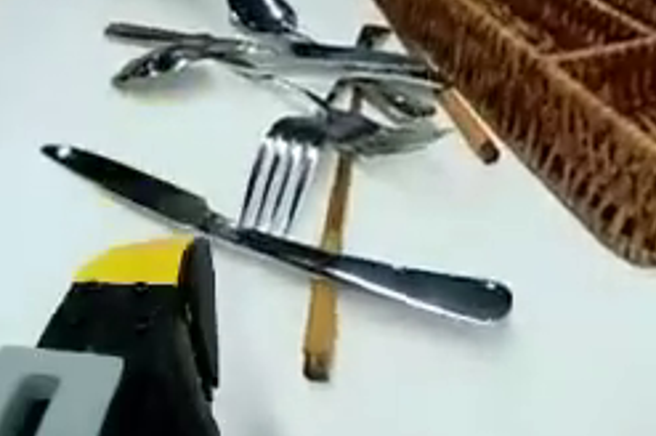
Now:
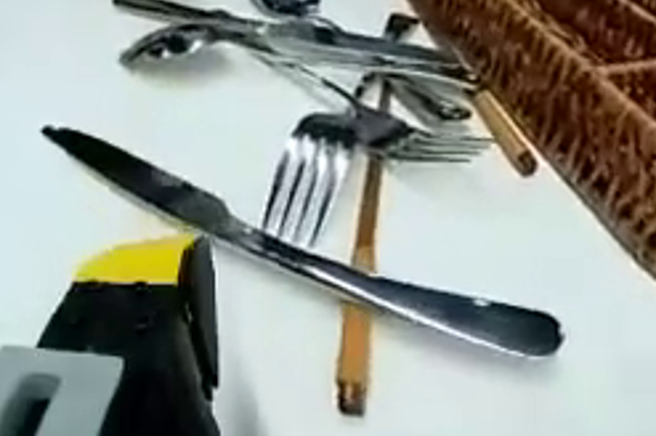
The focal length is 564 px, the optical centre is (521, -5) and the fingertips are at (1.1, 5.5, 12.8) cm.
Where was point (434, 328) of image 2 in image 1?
[395, 299]
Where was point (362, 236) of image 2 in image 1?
[331, 222]
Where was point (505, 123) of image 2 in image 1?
[470, 116]
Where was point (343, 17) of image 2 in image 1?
[319, 31]
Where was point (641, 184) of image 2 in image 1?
[592, 161]
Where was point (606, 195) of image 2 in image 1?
[563, 175]
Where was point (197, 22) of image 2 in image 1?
[182, 44]
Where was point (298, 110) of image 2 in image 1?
[273, 115]
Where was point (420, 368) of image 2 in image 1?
[385, 337]
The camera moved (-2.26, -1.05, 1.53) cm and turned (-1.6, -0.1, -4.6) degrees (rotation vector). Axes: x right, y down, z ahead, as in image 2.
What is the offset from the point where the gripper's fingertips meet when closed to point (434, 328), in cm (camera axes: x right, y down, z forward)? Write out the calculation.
Match in image 1: (395, 299)
Lens distortion: too large to triangulate
Depth ≈ 14.7 cm
Right of the camera ≈ -2.6 cm
Down from the camera ≈ 10.1 cm
From the fingertips = (right, down, depth) - fingertips = (-2.6, 10.1, 14.7) - (1.1, 5.5, 12.8) = (-3.7, 4.6, 1.9) cm
If I closed now, would that point be between the fingertips? no
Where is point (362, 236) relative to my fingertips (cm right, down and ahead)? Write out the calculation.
Match in image 1: (331, 222)
Lens distortion: large, but it mostly cancels out here
With the camera's turn undone = (331, 222) rotated by (1.6, 0.1, 4.6) degrees = (317, 188)
Parallax in y = 188 - 236 = -48 px
Pixels from centre = 188 - (-5) = 193 px
Depth = (focal length · move down - pixels from centre · move ahead) / parallax = (564 · (-1.05) - 193 · 1.53) / (-48) = (-592.2 - 295.29) / (-48) = -887.49 / (-48) = 18.5 cm
Right of the camera ≈ -5.8 cm
Down from the camera ≈ 8.8 cm
From the fingertips = (right, down, depth) - fingertips = (-5.8, 8.8, 18.5) - (1.1, 5.5, 12.8) = (-6.9, 3.3, 5.7) cm
If I closed now, would that point be between the fingertips? no
